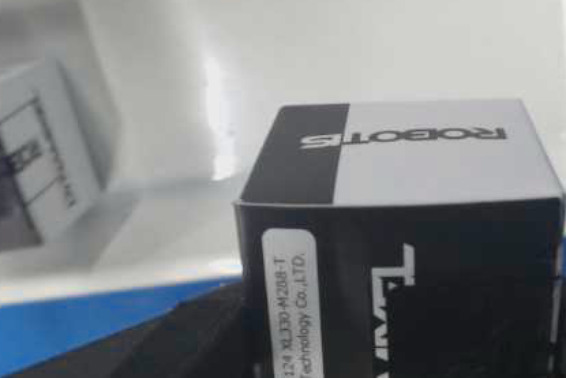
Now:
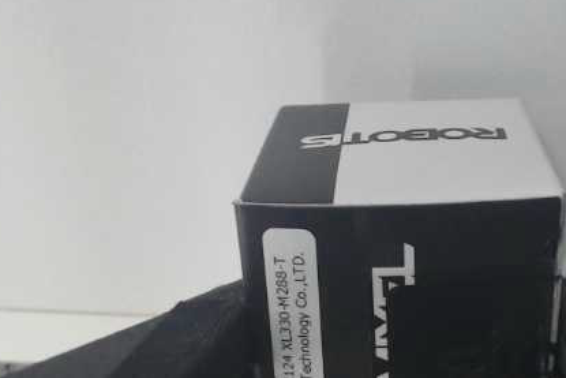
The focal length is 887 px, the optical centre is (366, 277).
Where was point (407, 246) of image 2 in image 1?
moved
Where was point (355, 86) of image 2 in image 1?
out of view
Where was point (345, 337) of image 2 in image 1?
moved
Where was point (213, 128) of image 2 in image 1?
out of view
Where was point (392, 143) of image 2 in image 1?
moved
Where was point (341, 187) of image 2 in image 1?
moved
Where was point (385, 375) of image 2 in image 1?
moved
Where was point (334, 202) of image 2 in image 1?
moved
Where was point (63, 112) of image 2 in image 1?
out of view
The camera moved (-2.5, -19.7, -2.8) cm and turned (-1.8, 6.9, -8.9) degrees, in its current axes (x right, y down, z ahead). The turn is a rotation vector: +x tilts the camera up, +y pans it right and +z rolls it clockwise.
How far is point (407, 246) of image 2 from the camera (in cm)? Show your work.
In image 1: it moved, so can't triangulate
Depth ≈ 12.5 cm
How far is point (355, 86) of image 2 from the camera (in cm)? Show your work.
In image 1: out of view, so can't triangulate
Depth ≈ 18.6 cm
